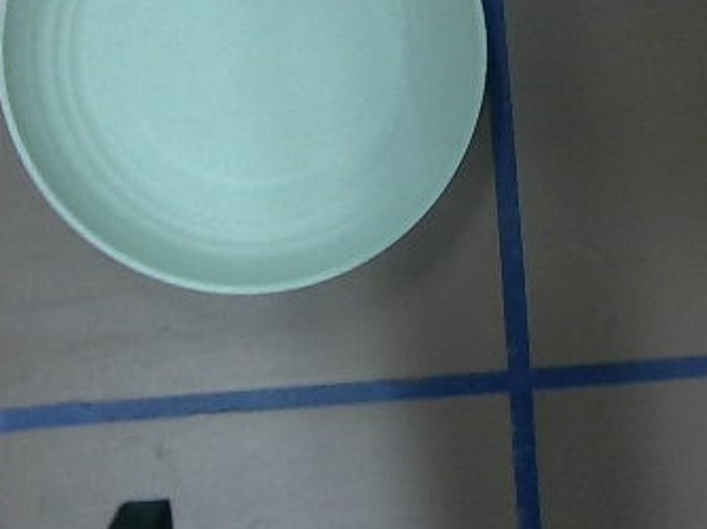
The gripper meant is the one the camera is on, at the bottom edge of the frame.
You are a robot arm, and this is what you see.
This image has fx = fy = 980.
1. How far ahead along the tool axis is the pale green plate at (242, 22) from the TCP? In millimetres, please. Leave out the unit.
272
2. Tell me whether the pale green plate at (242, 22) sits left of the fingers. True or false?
True.
